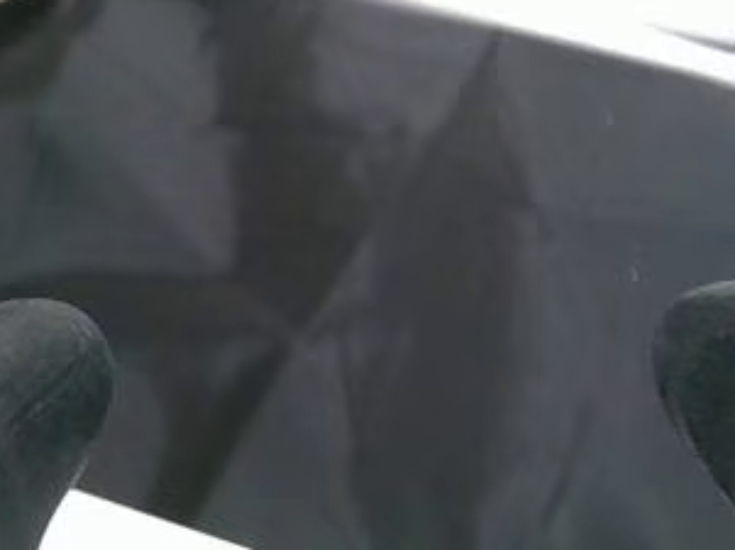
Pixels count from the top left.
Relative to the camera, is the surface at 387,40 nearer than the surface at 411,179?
No

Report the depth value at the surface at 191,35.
About 18.5 inches

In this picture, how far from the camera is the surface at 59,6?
About 18.7 inches

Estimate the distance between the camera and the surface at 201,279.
About 10.7 inches

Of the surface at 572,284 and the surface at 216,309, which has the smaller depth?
The surface at 216,309

